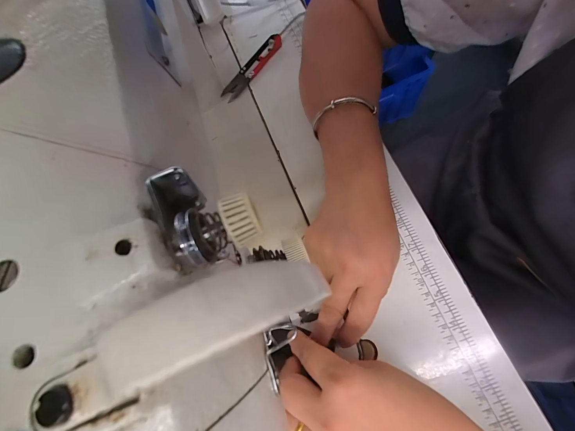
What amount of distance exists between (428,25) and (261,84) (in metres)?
0.19

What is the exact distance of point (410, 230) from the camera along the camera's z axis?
27.9 cm

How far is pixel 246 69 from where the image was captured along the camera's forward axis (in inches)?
13.86

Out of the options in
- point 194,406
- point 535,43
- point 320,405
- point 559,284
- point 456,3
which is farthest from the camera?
point 559,284

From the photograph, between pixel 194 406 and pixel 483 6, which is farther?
pixel 483 6

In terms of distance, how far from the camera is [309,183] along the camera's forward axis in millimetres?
310

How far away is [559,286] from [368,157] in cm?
25.1

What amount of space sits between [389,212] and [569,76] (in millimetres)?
160

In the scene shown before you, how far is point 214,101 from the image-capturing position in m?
0.35

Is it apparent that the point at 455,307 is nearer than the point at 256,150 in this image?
Yes

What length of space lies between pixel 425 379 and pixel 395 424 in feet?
0.34

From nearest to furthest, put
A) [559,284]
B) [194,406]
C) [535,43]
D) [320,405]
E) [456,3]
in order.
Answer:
1. [194,406]
2. [320,405]
3. [535,43]
4. [456,3]
5. [559,284]

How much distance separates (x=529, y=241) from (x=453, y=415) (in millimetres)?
235

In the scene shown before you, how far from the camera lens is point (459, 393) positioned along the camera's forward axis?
23.5 centimetres

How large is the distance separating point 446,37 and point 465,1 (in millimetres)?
28

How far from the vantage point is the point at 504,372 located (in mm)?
235

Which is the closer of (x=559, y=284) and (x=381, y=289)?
(x=381, y=289)

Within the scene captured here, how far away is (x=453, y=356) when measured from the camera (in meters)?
0.24

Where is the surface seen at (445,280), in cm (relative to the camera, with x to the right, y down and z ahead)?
(15.0, 6.2, 26.3)

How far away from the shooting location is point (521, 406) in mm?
228

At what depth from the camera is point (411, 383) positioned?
18.4cm

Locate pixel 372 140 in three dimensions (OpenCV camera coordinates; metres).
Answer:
(0.077, -0.067, 0.248)

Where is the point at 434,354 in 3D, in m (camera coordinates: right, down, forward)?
(0.131, 0.124, 0.247)
